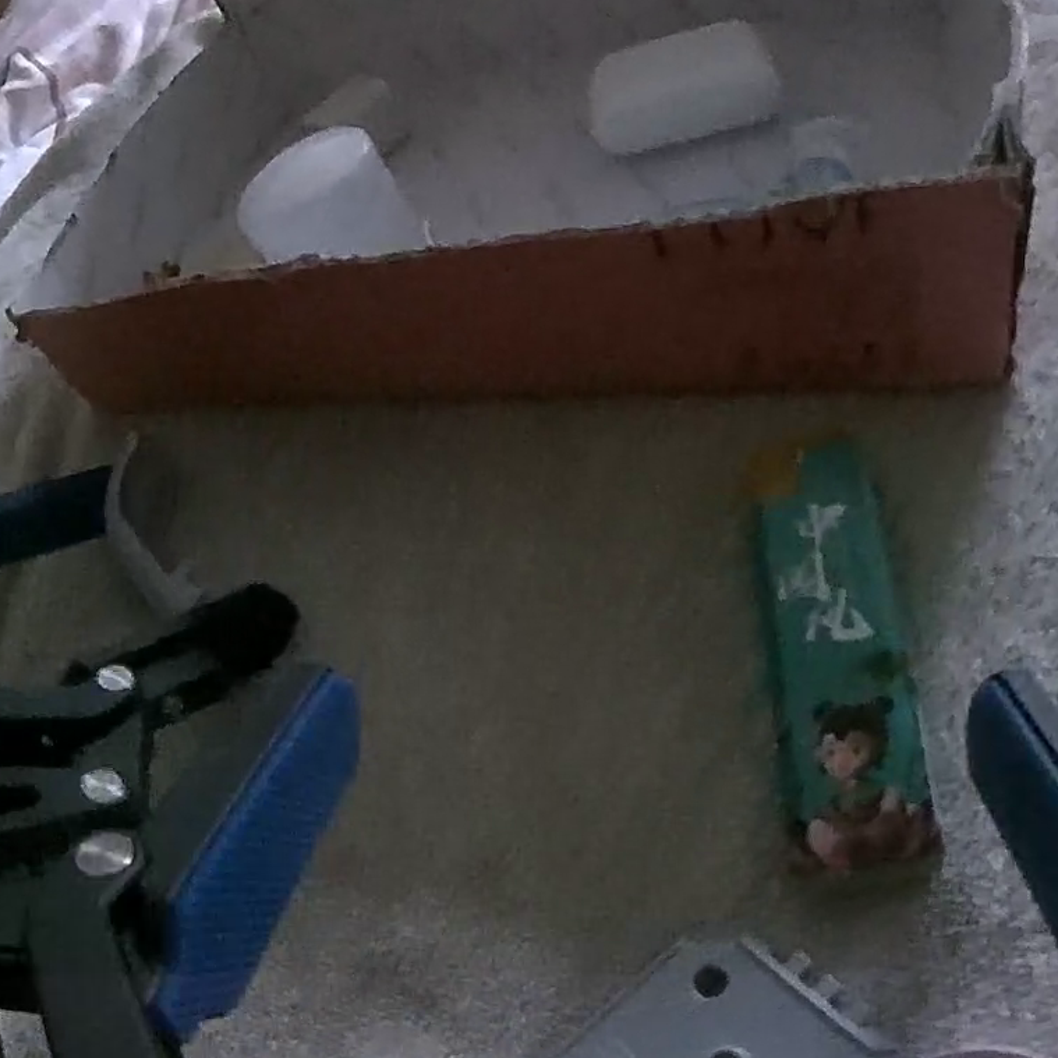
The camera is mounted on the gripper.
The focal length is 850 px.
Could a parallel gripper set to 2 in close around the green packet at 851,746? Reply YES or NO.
YES
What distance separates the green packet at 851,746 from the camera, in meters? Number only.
0.121
